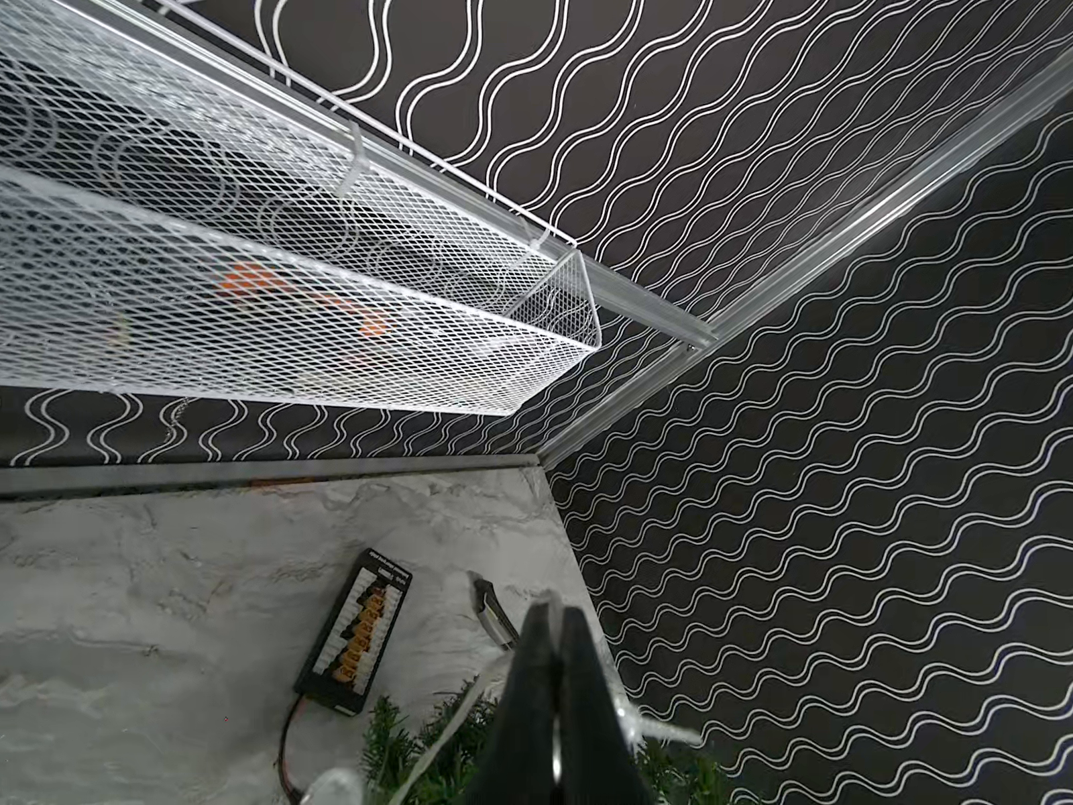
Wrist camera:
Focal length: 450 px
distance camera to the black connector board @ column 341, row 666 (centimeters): 45.7
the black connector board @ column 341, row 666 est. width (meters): 0.069
